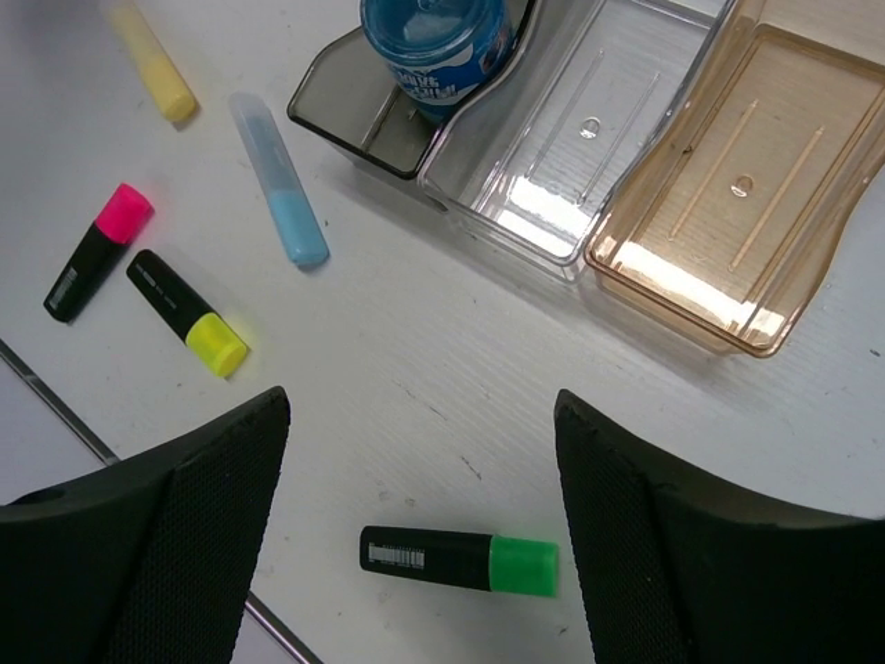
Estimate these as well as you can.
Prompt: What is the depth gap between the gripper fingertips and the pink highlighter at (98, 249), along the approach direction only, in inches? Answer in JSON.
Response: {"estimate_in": 7.5}

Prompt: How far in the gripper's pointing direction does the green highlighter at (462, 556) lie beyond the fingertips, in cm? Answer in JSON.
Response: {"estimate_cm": 0.5}

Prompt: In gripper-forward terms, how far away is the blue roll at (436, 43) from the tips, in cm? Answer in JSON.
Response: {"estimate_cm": 16.7}

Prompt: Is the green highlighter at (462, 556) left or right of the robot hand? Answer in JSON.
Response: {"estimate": "right"}

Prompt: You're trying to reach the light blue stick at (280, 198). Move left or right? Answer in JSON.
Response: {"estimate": "left"}

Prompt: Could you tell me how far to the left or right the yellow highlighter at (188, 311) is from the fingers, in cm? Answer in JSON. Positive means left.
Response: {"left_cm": 15.1}

